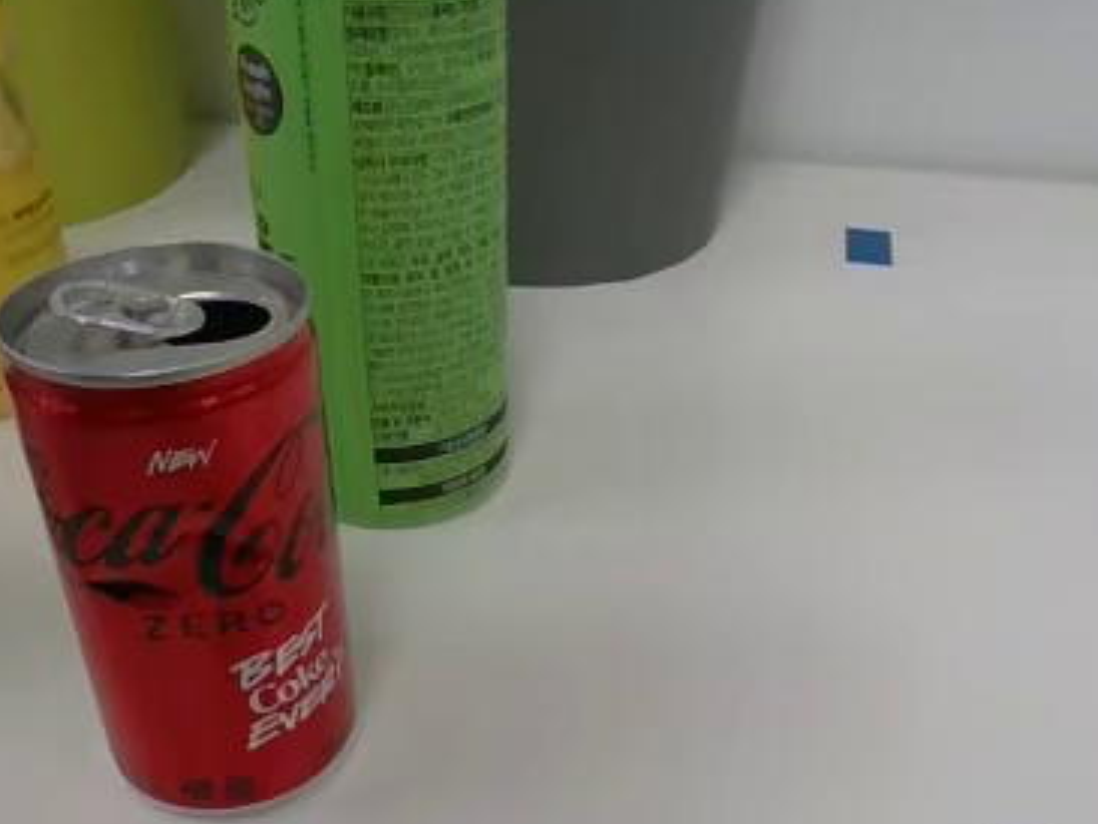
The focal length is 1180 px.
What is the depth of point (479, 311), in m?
0.301
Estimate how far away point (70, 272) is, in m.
0.208
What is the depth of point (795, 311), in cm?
44.7
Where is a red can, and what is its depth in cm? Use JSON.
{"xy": [172, 446], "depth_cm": 18.9}
